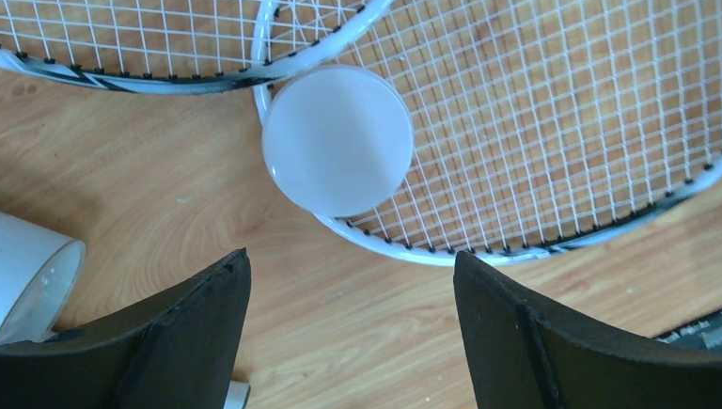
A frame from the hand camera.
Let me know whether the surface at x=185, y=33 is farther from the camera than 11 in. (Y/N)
N
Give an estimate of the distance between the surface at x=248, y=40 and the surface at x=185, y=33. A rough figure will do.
Looks like 1 in.
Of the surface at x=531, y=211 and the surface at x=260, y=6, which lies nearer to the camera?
Closer: the surface at x=260, y=6
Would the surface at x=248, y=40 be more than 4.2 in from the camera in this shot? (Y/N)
Y
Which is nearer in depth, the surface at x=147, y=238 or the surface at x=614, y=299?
The closer one is the surface at x=147, y=238.
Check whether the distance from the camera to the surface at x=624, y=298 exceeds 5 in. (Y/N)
Y
